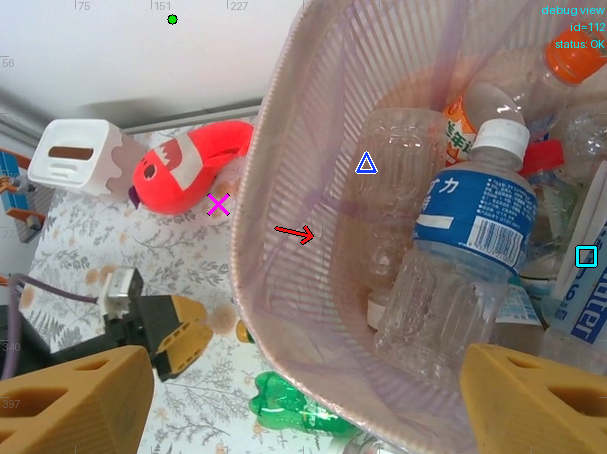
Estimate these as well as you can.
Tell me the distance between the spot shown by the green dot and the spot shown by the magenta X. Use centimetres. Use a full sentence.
Going straight from the spot shown by the green dot to the spot shown by the magenta X covers 26.4 centimetres.
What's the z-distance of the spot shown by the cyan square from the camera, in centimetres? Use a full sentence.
The range from the camera to the spot shown by the cyan square is 20.6 centimetres.
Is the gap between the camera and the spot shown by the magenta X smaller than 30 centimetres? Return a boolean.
false
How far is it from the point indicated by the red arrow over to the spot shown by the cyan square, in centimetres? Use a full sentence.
The actual distance between the point indicated by the red arrow and the spot shown by the cyan square is close to 15.3 centimetres.
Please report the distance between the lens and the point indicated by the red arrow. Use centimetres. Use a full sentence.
Seen from the camera, the point indicated by the red arrow lies at a depth of 24.3 centimetres.
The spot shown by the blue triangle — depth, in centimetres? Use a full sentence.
Relative to the camera, the spot shown by the blue triangle sits at a depth of 27.0 centimetres.
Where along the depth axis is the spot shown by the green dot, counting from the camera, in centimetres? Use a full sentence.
The photo places the spot shown by the green dot at a depth of 51.7 centimetres.
